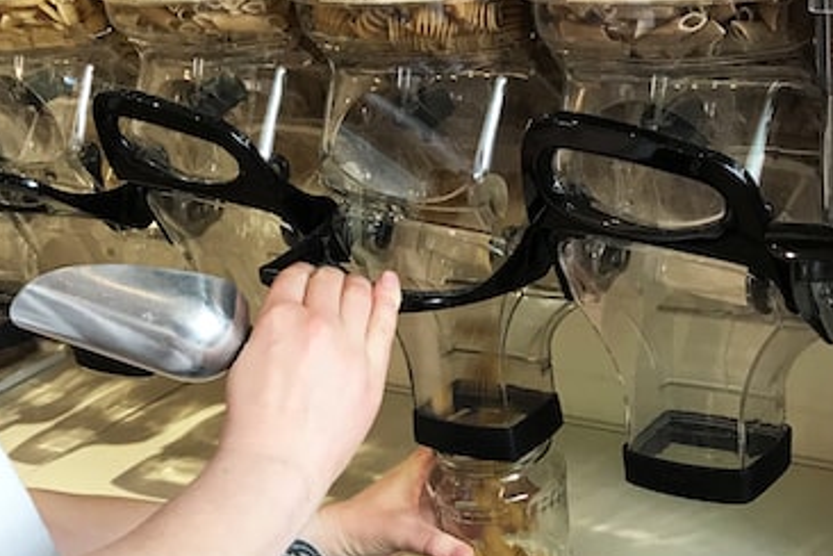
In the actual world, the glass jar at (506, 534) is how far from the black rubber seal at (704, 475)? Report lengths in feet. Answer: 0.8 ft.
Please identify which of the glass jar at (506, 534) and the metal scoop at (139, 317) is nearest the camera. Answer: The metal scoop.
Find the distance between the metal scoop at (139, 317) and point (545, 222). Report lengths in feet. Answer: 0.8 ft.
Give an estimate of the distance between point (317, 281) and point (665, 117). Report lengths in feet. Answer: 0.7 ft.
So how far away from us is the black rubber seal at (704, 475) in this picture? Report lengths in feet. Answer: 4.5 ft.
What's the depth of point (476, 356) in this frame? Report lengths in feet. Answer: 4.9 ft.
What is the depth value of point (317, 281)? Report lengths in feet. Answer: 4.4 ft.
